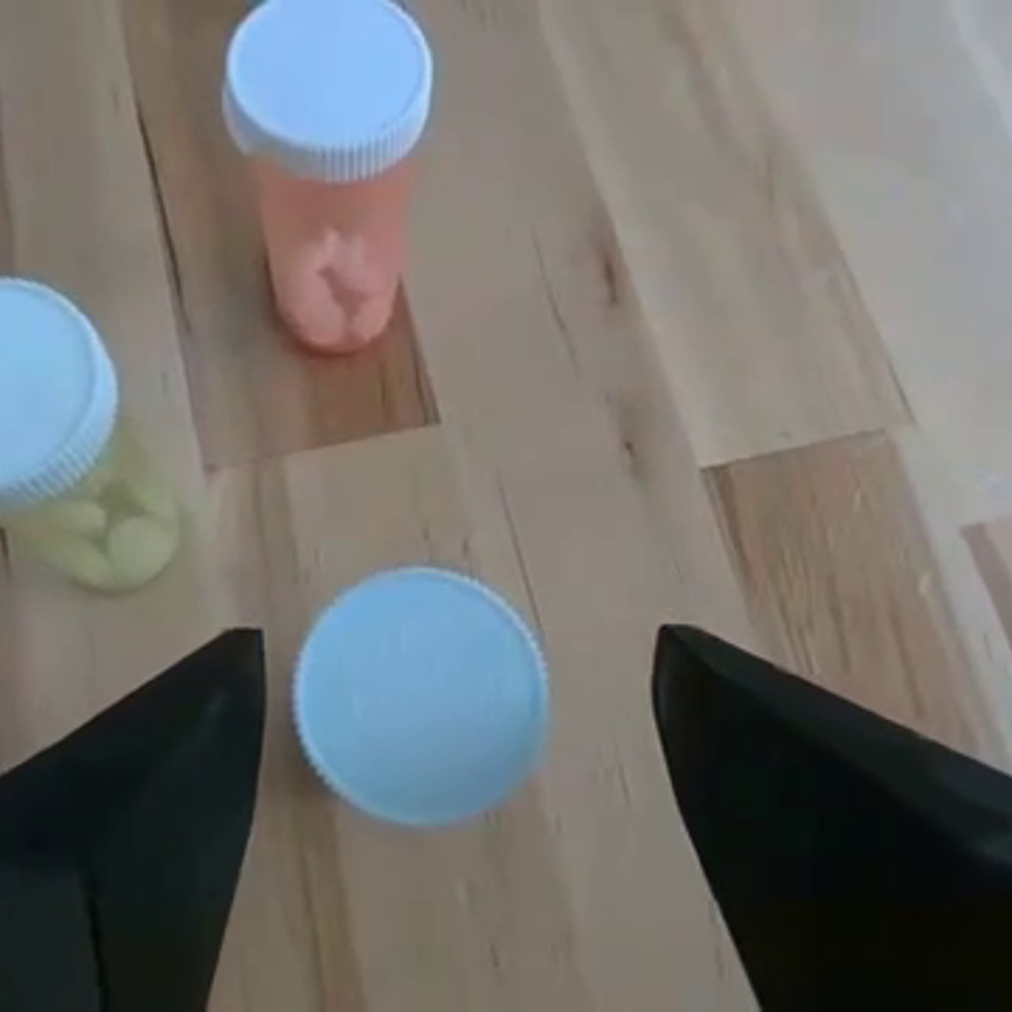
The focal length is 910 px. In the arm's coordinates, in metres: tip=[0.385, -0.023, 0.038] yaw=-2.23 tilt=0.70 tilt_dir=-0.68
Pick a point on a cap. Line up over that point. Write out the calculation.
Cap: pixel (420, 698)
Spot straight below the gripper: (480, 659)
Error right in the image ~ -0.009 m
Error up in the image ~ -0.007 m
Image right, in the arm's axes = (cos(yaw), sin(yaw)) = (cos(-2.23), sin(-2.23)) = (-0.612, -0.790)
Image up, in the arm's axes = (-sin(yaw), cos(yaw)) = (0.790, -0.612)
Move = error right * image right + error up * image up = -0.009 * (-0.612, -0.790) + (-0.007) * (0.790, -0.612) = (0.000, 0.011) m
Target = tip + move = (0.385, -0.023) + (0.000, 0.011) = (0.385, -0.012) m
Length of the move = sqrt(0.000**2 + 0.011**2) = 0.011 m
Lined up to begin with (within 0.02 m)? 0.011 < 0.02, so yes
